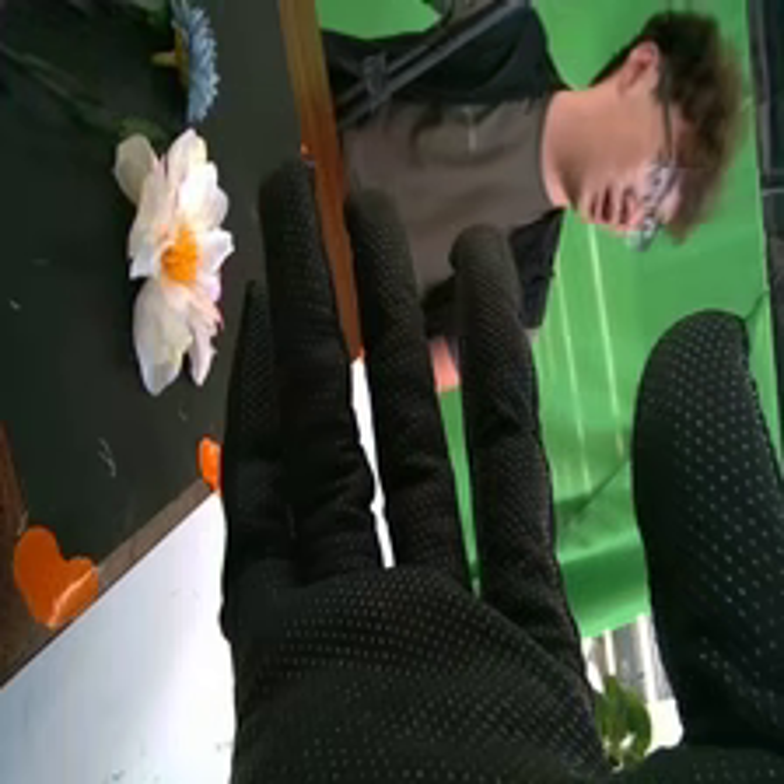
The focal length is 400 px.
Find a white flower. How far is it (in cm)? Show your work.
Location: (176, 239)
Opposite edges: (130, 267), (224, 257)
Size in pixels = sqrt((224 - 130)^2 + (267 - 257)^2) = 95 px
Real size ≈ 4.4 cm
Distance = focal length * real size / size in pixels = 400 * 4.4 / 95 = 18.5 cm
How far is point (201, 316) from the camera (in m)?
0.195
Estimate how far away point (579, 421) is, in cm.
141.0
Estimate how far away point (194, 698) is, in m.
0.178
